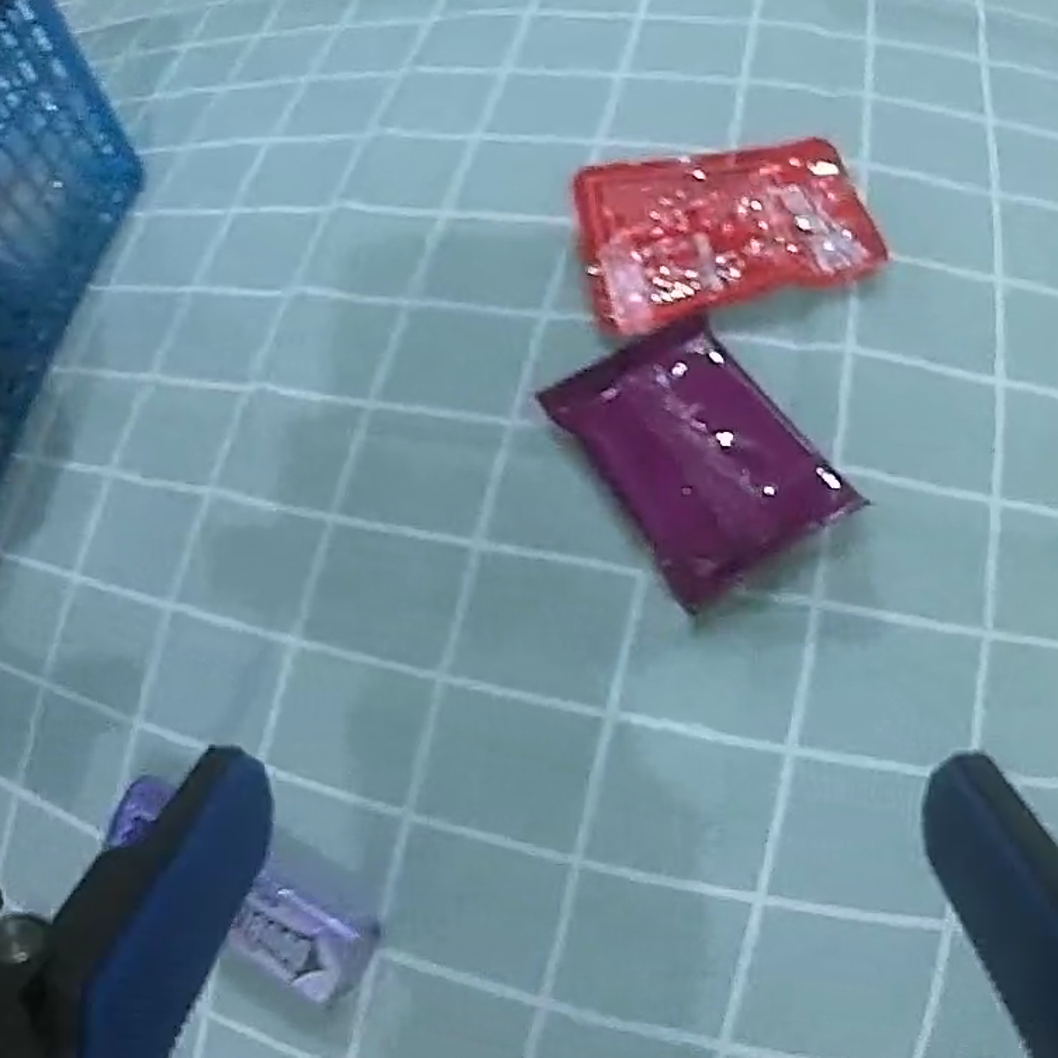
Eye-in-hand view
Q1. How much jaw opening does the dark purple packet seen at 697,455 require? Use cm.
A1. approx. 5.0 cm

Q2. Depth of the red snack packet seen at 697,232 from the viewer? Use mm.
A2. approx. 252 mm

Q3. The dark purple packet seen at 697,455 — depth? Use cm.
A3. approx. 22.9 cm

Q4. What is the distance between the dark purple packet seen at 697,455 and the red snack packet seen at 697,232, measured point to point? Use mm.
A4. approx. 74 mm

